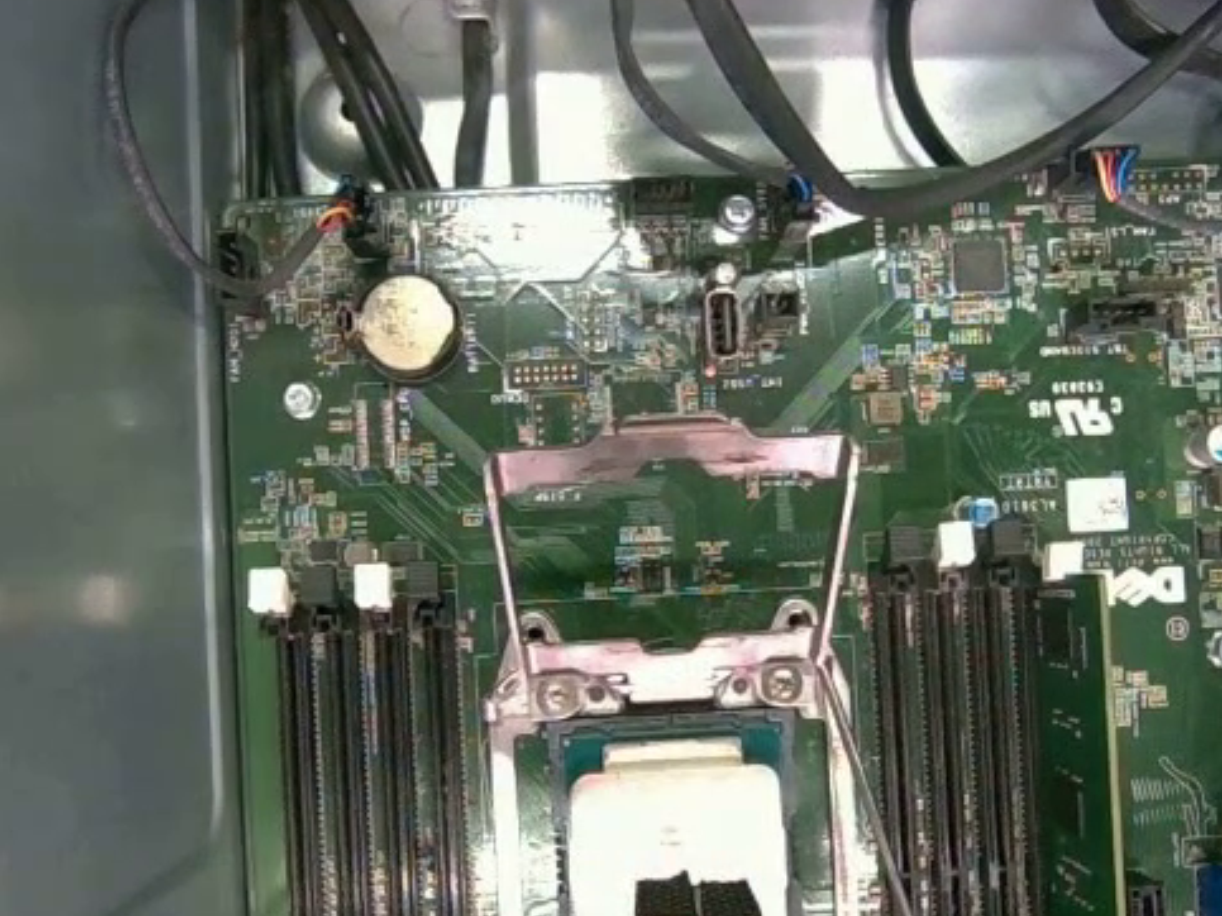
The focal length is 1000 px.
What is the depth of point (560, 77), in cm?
23.1
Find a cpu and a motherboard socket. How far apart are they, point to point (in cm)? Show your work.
Cpu: pixel (669, 818), depth ≈ 20.5 cm
Motherboard socket: pixel (530, 869), depth ≈ 21.0 cm
Gap across the image ≈ 3.2 cm
Depth gap = 21.0 - 20.5 = 0.5 cm
Straight-line distance = √(gap across the image² + depth gap²) = √(3.2² + 0.5²) = 3.2 cm
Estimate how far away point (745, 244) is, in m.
0.217
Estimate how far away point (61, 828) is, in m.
0.149
